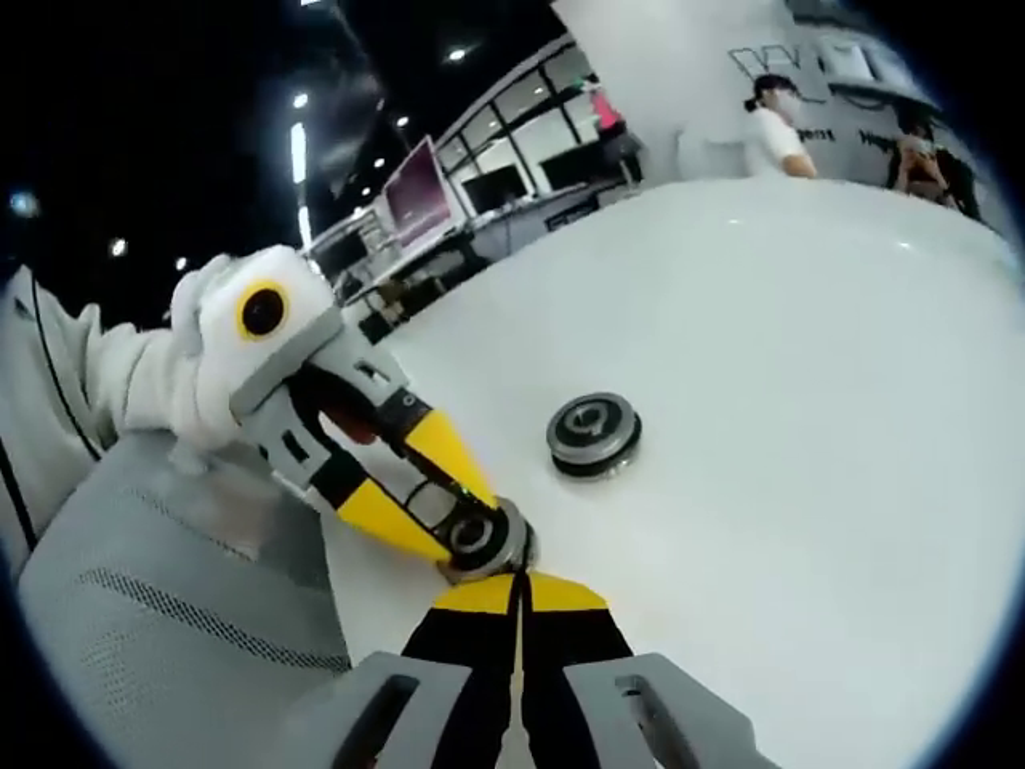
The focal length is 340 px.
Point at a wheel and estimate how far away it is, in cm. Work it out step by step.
Position in the image: (594, 433)
Edge pixels: (552, 454), (636, 412)
Apparent size = sqrt((636 - 552)^2 + (454 - 412)^2) = 94 px
Physical size: about 4.2 cm
Depth = focal length * physical size / apparent size = 340 * 4.2 / 94 = 15.2 cm
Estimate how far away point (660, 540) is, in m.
0.110
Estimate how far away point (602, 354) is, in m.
0.224
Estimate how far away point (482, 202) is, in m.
2.209
